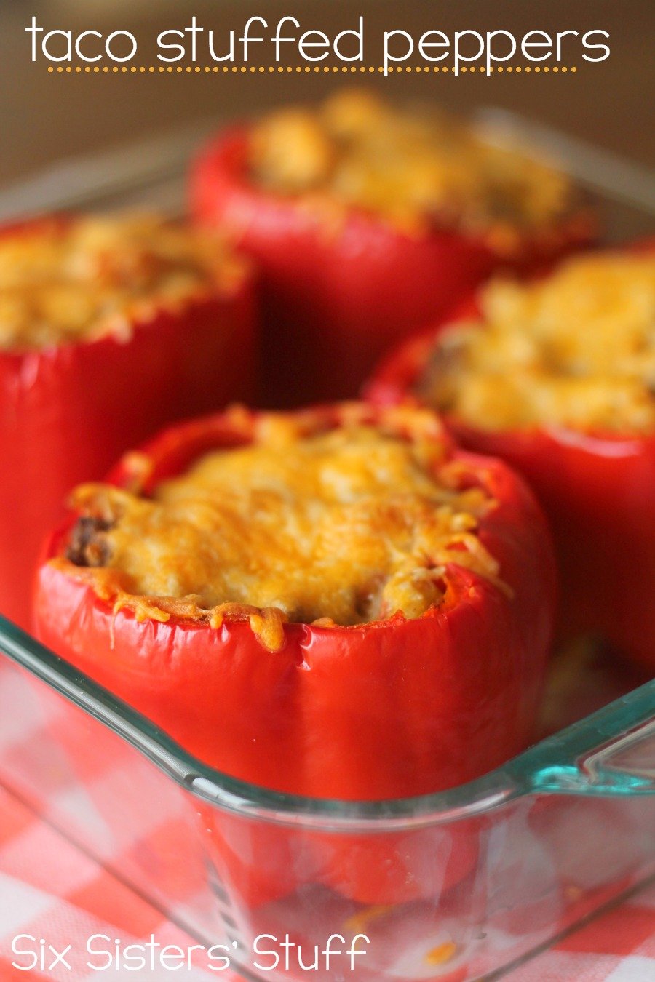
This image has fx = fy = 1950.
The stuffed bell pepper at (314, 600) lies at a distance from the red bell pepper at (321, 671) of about 15 millimetres.
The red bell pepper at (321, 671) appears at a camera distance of 310 millimetres.
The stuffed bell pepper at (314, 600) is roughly 84 millimetres across.
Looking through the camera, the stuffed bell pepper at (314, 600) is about 320 millimetres away.
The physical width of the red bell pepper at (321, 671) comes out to 82 millimetres.
